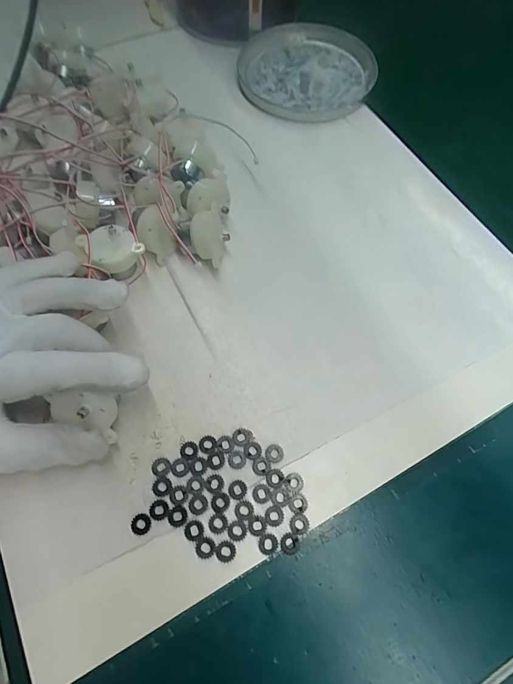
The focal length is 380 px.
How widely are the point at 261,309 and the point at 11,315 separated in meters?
0.15

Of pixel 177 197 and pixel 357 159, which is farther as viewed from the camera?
pixel 357 159

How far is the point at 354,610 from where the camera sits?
0.19 m

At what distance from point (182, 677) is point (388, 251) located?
0.28 metres

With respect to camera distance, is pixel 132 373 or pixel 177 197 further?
pixel 177 197

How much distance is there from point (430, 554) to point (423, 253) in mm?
201

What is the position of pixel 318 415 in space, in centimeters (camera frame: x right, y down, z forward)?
(3.8, 4.5, 23.3)

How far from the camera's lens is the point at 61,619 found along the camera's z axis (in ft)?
0.61

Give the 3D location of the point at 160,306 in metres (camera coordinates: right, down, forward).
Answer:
(-0.065, -0.024, 0.256)

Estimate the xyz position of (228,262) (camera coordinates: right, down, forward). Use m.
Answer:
(-0.020, -0.058, 0.272)

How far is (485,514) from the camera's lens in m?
0.21

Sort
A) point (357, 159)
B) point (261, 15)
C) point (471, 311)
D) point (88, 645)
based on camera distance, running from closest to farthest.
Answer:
point (88, 645) < point (471, 311) < point (357, 159) < point (261, 15)

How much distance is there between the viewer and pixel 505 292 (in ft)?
0.89

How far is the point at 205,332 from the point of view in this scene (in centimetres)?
25.3

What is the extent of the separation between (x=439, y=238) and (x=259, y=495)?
229mm

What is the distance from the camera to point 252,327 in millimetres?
252

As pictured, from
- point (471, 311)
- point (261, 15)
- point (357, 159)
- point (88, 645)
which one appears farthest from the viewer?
point (261, 15)

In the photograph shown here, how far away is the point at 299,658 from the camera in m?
0.18

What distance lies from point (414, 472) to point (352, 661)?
0.10 metres

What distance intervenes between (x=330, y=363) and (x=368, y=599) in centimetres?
13.0

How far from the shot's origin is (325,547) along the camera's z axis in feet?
0.66

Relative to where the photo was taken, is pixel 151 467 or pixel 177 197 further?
pixel 177 197

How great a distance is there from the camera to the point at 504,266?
0.925 feet
